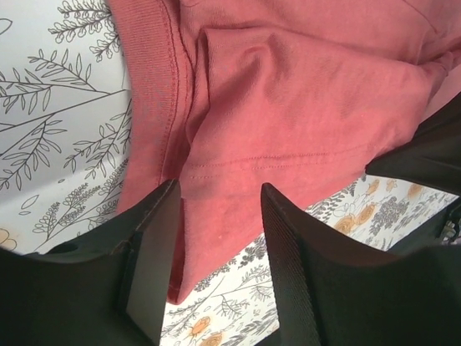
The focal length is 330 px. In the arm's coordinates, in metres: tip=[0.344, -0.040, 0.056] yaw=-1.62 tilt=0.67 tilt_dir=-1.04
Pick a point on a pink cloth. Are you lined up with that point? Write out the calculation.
Pink cloth: at (286, 63)
Spot straight below the gripper: (193, 165)
Offset right in the image ≈ 0.060 m
Offset up in the image ≈ 0.041 m
Image right, in the arm's axes = (cos(yaw), sin(yaw)) = (cos(-1.62), sin(-1.62)) = (-0.049, -0.999)
Image up, in the arm's axes = (-sin(yaw), cos(yaw)) = (0.999, -0.049)
Move = offset right × image right + offset up × image up = 0.060 × (-0.049, -0.999) + 0.041 × (0.999, -0.049) = (0.038, -0.062) m
New position = tip + move = (0.344, -0.040) + (0.038, -0.062) = (0.382, -0.102) m
Length of the move = √(0.038² + (-0.062)²) = 0.073 m
Lined up (within 0.02 m)? 0.073 ≥ 0.02, so no
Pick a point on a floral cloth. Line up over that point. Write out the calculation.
Floral cloth: at (46, 111)
Spot straight below the gripper: (193, 165)
Offset right in the image ≈ -0.057 m
Offset up in the image ≈ 0.035 m
Image right, in the arm's axes = (cos(yaw), sin(yaw)) = (cos(-1.62), sin(-1.62)) = (-0.049, -0.999)
Image up, in the arm's axes = (-sin(yaw), cos(yaw)) = (0.999, -0.049)
Move = offset right × image right + offset up × image up = -0.057 × (-0.049, -0.999) + 0.035 × (0.999, -0.049) = (0.038, 0.055) m
New position = tip + move = (0.344, -0.040) + (0.038, 0.055) = (0.382, 0.015) m
Length of the move = √(0.038² + 0.055²) = 0.067 m
Lined up to begin with (within 0.02 m)? 0.067 ≥ 0.02, so no
